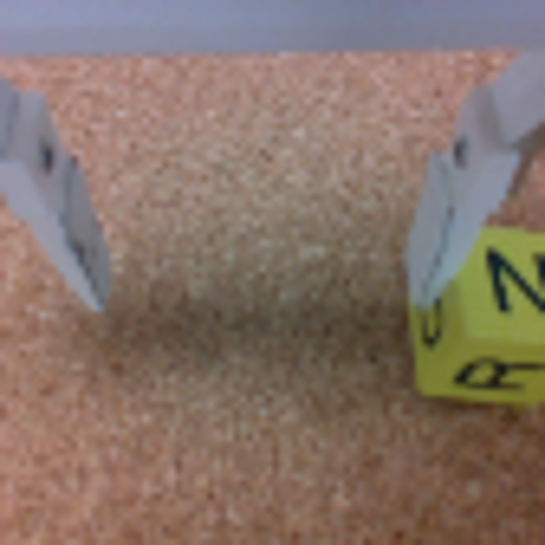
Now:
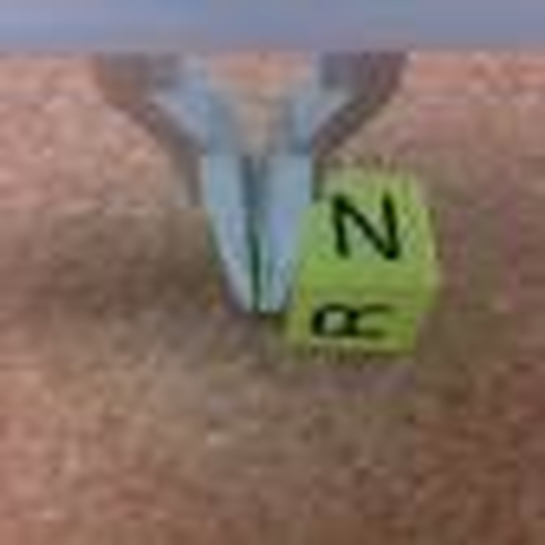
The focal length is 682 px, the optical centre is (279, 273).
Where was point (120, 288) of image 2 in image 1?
[361, 332]
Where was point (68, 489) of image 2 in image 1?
[334, 524]
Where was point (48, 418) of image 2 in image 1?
[309, 454]
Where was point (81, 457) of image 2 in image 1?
[342, 494]
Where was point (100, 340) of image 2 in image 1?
[348, 382]
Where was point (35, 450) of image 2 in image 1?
[300, 484]
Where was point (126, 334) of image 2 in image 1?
[372, 377]
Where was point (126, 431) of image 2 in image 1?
[382, 473]
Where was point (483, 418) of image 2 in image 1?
out of view
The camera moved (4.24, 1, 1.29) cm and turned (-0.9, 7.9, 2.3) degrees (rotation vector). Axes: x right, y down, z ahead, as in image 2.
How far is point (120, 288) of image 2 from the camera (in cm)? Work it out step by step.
Match in image 1: (361, 332)
Lens distortion: small
Corrected for the turn = (361, 332) rotated by (0.9, -7.9, -2.3) degrees = (269, 319)
Disparity in x = 269 - 120 = 149 px
Pixels from centre = 269 - 279 = -10 px
Depth = (focal length * move right - pixels from centre * move ahead) / disparity = (682 * 4.24 - (-10) * 1.29) / 149 = (2891.68 - (-12.9)) / 149 = 2904.58 / 149 = 19.5 cm
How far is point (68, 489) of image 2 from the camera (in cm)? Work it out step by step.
Match in image 1: (334, 524)
Lens distortion: small
Corrected for the turn = (334, 524) rotated by (0.9, -7.9, -2.3) degrees = (250, 511)
Disparity in x = 250 - 68 = 182 px
Pixels from centre = 250 - 279 = -29 px
Depth = (focal length * move right - pixels from centre * move ahead) / disparity = (682 * 4.24 - (-29) * 1.29) / 182 = (2891.68 - (-37.41)) / 182 = 2929.09 / 182 = 16.1 cm
